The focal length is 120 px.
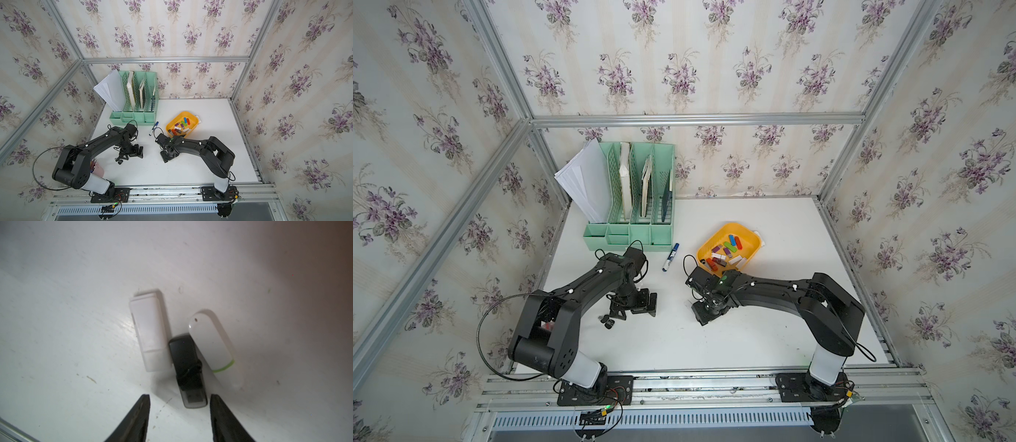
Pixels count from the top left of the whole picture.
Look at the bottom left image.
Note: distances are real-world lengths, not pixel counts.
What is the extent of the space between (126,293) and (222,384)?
92mm

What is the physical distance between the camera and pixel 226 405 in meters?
0.08

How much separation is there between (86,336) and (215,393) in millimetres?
109

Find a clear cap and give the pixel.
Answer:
[188, 370]

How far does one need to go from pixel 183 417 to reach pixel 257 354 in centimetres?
7.8

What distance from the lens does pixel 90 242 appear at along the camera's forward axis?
3.04 inches

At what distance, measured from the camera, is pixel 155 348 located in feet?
0.28

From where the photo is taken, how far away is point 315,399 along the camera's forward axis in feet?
0.29

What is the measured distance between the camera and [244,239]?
0.227ft

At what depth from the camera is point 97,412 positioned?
0.12 m

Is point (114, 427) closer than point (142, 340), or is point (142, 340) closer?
point (142, 340)

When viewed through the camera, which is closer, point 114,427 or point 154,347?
point 154,347

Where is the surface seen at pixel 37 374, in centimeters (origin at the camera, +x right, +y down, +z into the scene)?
(-12.5, 3.6, 11.1)

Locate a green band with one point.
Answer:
[224,368]

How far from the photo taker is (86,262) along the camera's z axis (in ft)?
0.26

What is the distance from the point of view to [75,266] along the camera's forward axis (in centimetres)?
8.2

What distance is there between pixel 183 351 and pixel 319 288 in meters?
0.09

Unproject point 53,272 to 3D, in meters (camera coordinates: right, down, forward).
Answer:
(-0.084, -0.037, 0.085)

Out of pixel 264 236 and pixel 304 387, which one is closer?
pixel 264 236
